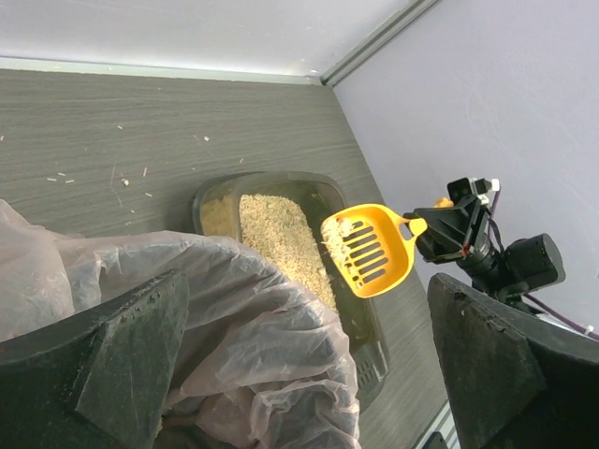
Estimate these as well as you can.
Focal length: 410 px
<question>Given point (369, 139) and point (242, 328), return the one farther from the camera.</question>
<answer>point (369, 139)</answer>
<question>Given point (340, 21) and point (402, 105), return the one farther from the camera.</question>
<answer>point (402, 105)</answer>
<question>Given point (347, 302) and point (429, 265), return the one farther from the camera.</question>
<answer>point (429, 265)</answer>
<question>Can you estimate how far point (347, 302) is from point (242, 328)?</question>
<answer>372 mm</answer>
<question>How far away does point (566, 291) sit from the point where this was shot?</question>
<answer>724 mm</answer>
